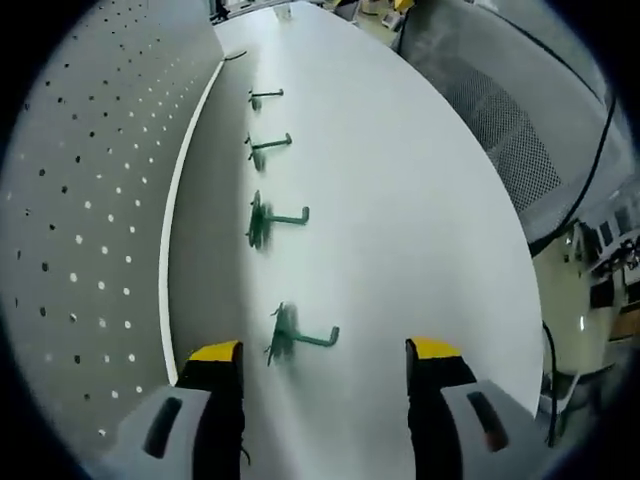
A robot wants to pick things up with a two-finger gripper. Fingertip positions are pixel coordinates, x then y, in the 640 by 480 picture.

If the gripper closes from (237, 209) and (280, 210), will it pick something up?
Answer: Yes

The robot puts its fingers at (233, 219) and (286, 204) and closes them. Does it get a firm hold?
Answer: Yes

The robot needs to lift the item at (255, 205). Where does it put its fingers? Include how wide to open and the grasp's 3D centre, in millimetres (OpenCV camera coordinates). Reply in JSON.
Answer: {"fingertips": [[230, 222], [285, 221]], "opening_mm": 49, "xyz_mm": [-53, -18, 163]}

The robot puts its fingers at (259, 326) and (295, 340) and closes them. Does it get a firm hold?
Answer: Yes

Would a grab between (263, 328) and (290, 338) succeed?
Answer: Yes

